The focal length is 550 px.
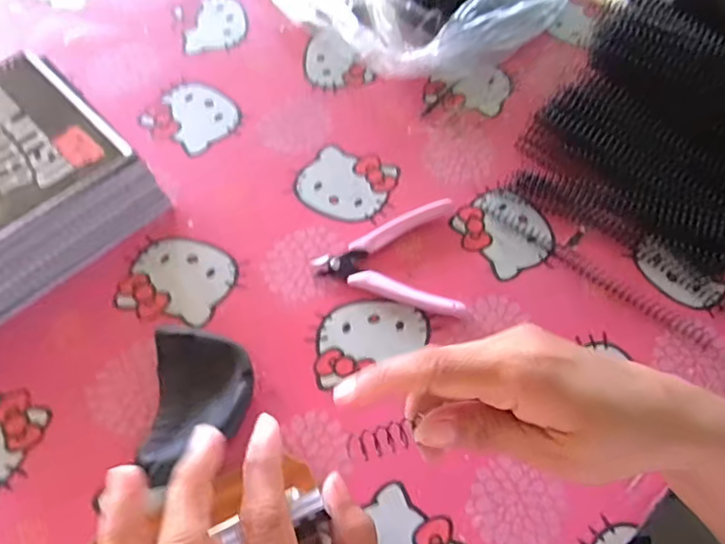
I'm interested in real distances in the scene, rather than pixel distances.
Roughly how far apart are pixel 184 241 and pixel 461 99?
0.927ft

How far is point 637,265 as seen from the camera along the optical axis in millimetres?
427

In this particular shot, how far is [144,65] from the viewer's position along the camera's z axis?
0.551 metres

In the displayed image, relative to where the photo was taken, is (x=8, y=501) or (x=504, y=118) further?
(x=504, y=118)

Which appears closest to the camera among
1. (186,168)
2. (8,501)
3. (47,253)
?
(8,501)

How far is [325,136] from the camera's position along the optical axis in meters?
0.504

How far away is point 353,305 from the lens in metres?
0.424

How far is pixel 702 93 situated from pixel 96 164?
0.492 m

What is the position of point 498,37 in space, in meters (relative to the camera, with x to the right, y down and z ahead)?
(0.132, -0.228, 0.518)

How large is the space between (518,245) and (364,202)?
0.445 ft

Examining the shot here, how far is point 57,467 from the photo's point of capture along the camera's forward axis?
385mm

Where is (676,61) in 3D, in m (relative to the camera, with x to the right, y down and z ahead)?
(0.272, -0.183, 0.445)

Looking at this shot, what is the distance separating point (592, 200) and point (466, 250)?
0.385ft

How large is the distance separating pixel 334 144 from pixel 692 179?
12.23 inches

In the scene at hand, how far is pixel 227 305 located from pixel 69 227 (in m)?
0.127

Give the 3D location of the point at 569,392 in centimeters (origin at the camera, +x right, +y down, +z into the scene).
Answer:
(8.0, 4.7, 20.3)

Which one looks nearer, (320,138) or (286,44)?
(320,138)

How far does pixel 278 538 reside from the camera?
20.7cm

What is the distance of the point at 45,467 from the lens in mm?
387

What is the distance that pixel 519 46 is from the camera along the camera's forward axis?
0.536m

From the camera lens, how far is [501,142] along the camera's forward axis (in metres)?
0.490

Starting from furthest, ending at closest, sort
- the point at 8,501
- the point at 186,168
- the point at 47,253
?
1. the point at 186,168
2. the point at 47,253
3. the point at 8,501

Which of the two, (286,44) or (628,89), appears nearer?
(628,89)
